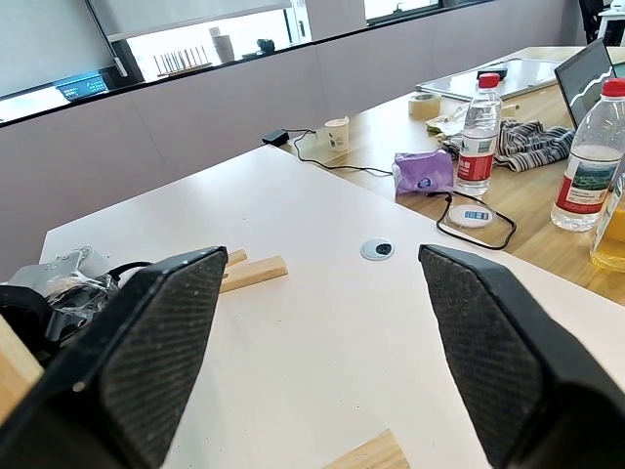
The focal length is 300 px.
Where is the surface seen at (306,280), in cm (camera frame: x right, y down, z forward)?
(-2.5, 6.6, 49.5)

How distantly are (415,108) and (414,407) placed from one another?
1.067 m

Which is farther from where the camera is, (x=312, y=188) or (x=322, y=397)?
(x=312, y=188)

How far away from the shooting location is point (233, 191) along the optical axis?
2.696 feet

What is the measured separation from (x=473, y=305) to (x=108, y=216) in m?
1.007

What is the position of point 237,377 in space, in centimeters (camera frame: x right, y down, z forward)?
(-10.6, 17.3, 37.8)

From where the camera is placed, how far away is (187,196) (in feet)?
2.810

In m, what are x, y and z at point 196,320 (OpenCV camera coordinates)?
(-0.033, 0.021, 0.080)

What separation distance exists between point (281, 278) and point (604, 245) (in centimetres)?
47.1

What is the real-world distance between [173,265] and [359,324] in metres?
0.361

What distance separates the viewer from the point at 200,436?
1.079 feet

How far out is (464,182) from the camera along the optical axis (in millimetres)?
608

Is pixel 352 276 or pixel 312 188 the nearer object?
pixel 352 276

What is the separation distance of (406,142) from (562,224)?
52.1 centimetres

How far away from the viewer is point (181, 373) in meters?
0.072

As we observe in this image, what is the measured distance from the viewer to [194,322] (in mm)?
78

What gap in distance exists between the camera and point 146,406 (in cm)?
6.1

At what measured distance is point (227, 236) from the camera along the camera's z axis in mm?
649

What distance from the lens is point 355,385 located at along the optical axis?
1.126ft

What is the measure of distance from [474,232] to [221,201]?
60.6 cm

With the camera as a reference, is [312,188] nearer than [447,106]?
Yes

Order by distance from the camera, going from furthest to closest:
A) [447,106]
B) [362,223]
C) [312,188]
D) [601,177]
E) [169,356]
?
1. [447,106]
2. [312,188]
3. [362,223]
4. [601,177]
5. [169,356]

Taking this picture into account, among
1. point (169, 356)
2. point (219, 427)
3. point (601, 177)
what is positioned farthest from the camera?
point (601, 177)
